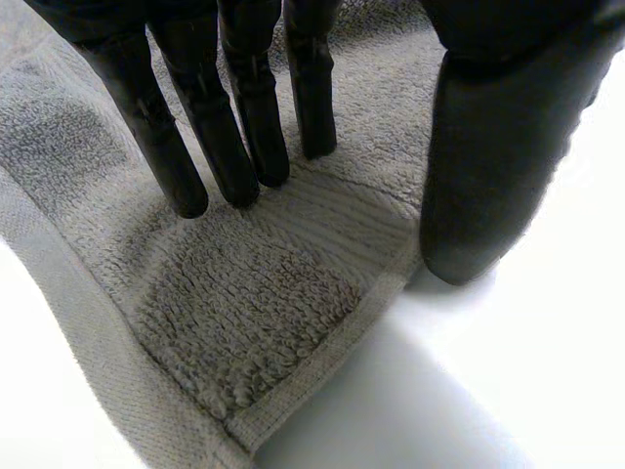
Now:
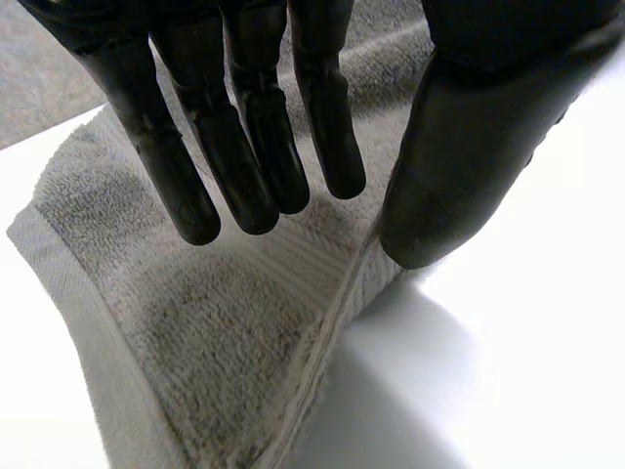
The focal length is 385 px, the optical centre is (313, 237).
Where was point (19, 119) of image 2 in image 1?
out of view
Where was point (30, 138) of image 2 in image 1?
out of view
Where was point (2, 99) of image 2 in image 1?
out of view
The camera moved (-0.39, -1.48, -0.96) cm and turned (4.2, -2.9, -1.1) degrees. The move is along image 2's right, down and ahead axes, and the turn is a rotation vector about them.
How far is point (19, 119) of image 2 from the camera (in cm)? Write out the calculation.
Match in image 1: out of view, so can't triangulate
Estimated depth ≈ 59.4 cm
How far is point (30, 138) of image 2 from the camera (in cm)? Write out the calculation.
Match in image 1: out of view, so can't triangulate
Estimated depth ≈ 60.3 cm
